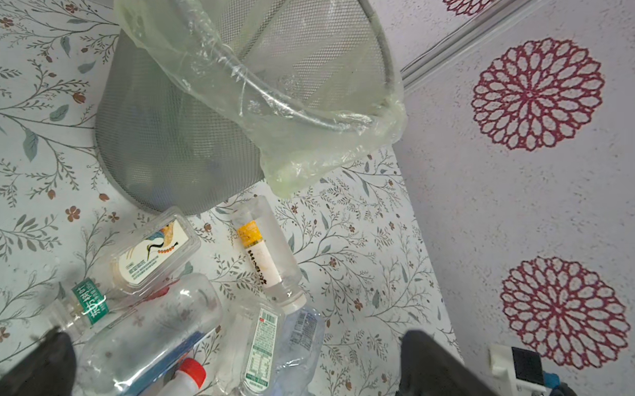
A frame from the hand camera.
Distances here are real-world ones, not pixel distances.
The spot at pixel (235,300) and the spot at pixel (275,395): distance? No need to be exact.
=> Approximately 113 mm.
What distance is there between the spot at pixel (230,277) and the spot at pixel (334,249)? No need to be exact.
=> Around 217 mm, point to point.
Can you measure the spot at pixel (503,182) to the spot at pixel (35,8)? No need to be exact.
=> Roughly 885 mm.
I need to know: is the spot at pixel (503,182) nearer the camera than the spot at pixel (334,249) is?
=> No.
